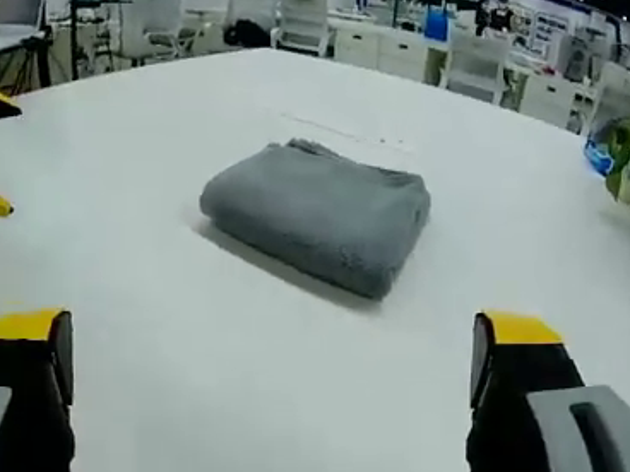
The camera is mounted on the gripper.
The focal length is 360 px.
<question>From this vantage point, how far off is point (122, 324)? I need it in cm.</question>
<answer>23.4 cm.</answer>
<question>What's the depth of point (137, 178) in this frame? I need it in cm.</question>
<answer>38.7 cm.</answer>
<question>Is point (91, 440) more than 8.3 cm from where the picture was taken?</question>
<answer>Yes.</answer>
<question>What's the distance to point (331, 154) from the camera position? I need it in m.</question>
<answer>0.441 m.</answer>
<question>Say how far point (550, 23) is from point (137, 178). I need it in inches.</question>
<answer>279.2 in.</answer>
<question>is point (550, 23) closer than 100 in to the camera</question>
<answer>No.</answer>
